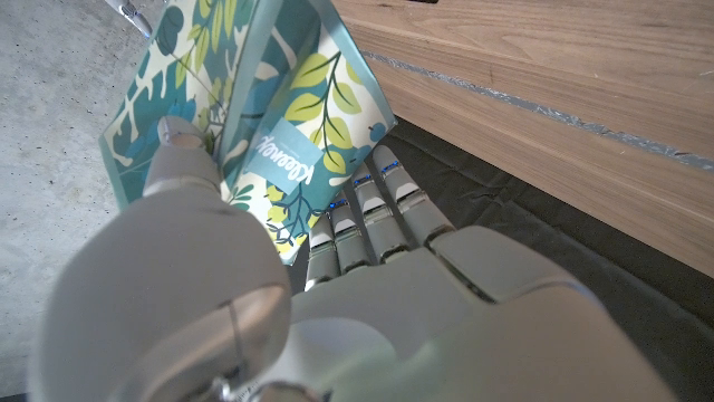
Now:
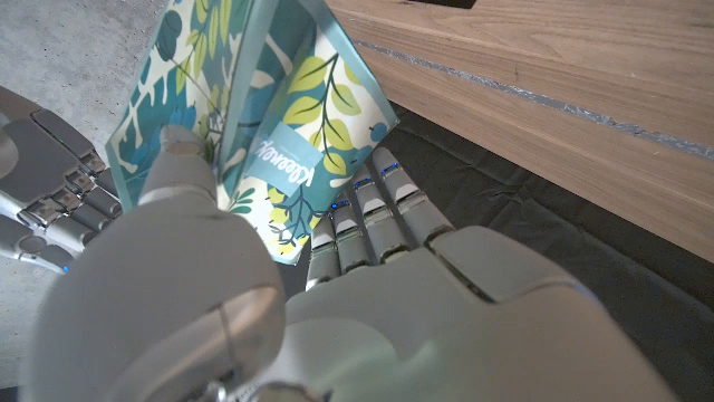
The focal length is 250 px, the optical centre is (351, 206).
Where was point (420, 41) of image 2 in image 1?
[400, 44]
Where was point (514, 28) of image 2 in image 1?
[486, 30]
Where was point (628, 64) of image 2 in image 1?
[591, 64]
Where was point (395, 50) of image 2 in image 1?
[378, 54]
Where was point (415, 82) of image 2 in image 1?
[398, 85]
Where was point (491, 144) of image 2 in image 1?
[472, 147]
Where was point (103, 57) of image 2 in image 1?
[80, 54]
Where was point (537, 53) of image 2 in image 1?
[508, 54]
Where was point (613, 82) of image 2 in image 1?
[578, 82]
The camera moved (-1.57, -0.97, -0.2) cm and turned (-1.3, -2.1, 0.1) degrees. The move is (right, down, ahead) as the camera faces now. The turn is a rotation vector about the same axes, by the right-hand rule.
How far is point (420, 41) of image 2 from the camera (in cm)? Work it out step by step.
In image 1: (400, 44)
Lens distortion: small, but non-square pixels can throw off triangulation
Estimated depth ≈ 40.8 cm
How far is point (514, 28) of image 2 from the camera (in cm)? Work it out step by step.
In image 1: (486, 30)
Lens distortion: small, but non-square pixels can throw off triangulation
Estimated depth ≈ 26.4 cm
